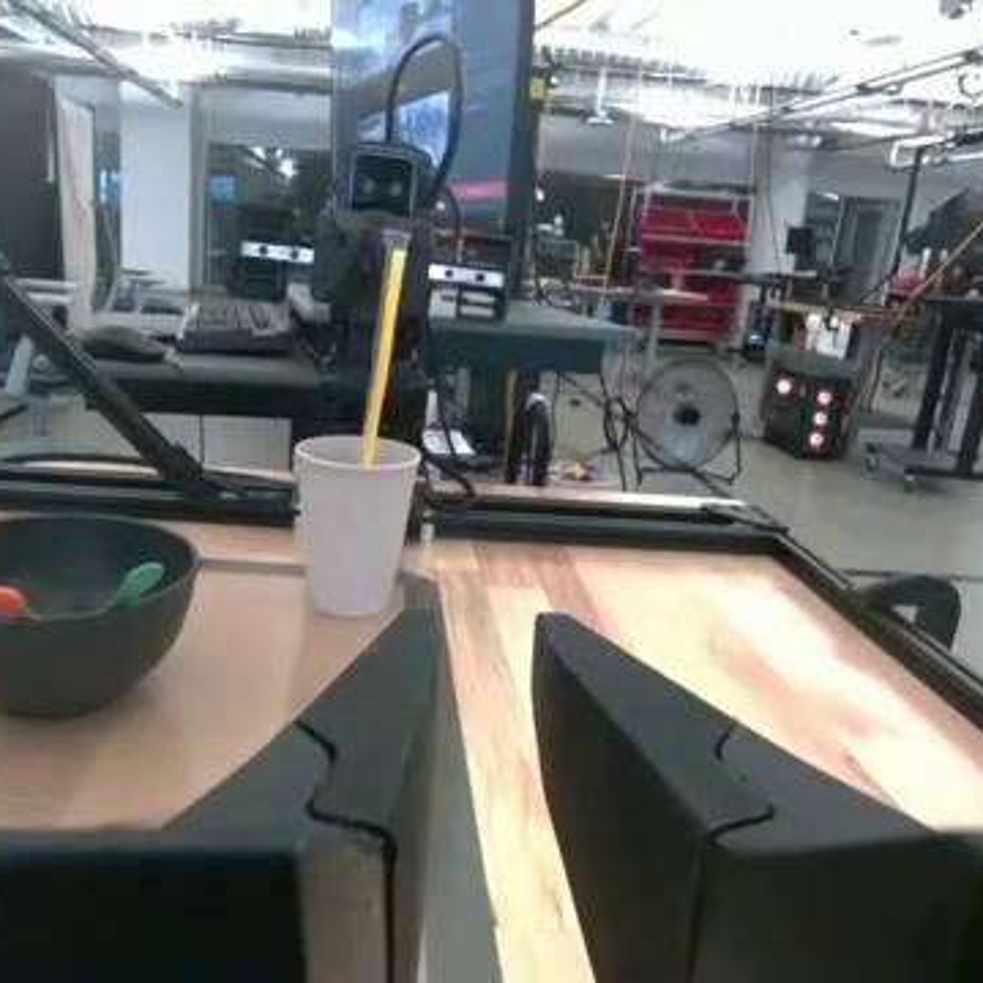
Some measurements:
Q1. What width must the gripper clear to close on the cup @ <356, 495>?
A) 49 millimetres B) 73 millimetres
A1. B

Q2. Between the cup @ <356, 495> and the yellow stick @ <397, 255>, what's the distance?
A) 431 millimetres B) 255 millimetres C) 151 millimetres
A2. C

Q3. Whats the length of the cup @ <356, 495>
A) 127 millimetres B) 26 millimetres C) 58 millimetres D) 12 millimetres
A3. A

